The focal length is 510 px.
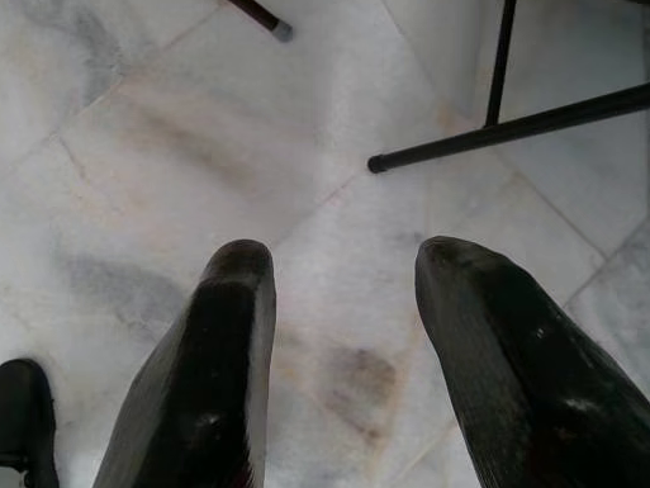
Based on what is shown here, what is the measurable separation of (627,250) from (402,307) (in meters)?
0.32

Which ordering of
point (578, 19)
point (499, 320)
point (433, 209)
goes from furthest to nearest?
point (578, 19), point (433, 209), point (499, 320)

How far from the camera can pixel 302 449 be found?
0.64m

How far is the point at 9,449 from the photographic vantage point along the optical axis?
56.5cm

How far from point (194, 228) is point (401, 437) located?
375 millimetres

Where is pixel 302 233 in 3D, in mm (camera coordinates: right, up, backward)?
(-32, 14, -684)

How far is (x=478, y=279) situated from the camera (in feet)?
0.26

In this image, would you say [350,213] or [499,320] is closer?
[499,320]

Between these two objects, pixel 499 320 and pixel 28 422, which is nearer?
pixel 499 320

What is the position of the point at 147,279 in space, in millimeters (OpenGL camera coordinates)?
(-233, -46, -655)

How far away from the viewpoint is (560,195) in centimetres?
72.7

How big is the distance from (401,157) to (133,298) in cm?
39.0

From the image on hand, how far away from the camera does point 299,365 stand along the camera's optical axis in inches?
25.87

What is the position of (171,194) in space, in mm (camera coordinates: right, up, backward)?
(-209, 67, -677)

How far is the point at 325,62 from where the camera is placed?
28.83 inches

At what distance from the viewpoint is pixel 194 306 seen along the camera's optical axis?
70mm

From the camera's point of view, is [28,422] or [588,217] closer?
[28,422]

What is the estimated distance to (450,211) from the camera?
2.320ft

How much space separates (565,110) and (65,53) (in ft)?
2.14

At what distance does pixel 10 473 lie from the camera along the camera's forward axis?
21.16 inches

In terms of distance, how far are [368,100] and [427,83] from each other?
9.4 cm

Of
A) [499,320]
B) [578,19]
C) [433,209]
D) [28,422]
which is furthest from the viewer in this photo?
[578,19]

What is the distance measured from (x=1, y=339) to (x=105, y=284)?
0.475ft
